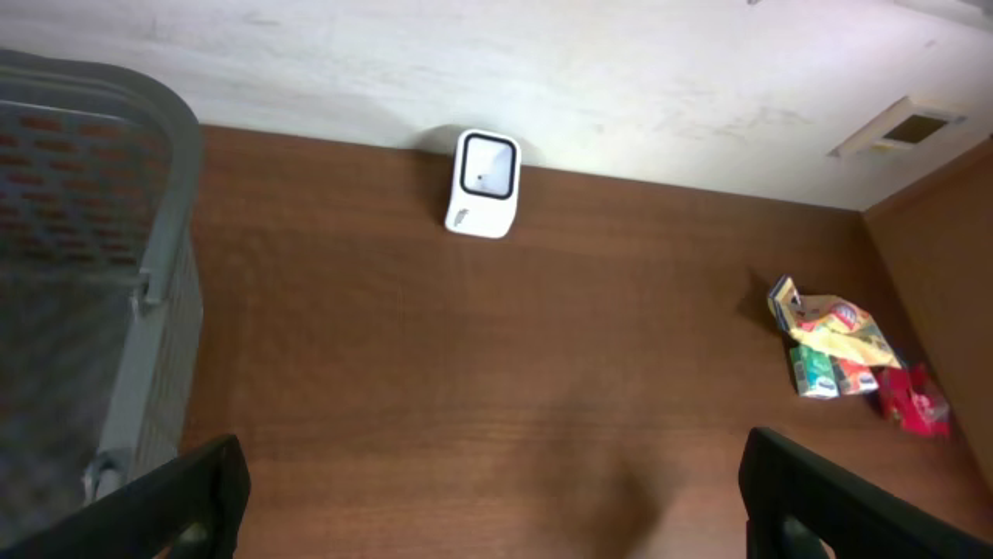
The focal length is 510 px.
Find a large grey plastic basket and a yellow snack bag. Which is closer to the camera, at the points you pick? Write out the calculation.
Large grey plastic basket: at (101, 145), depth ~ 37.2 cm
Yellow snack bag: at (823, 320), depth ~ 75.3 cm
Depths: 37.2 < 75.3
Answer: large grey plastic basket
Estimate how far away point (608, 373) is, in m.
0.680
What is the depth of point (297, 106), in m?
0.654
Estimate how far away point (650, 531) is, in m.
0.601
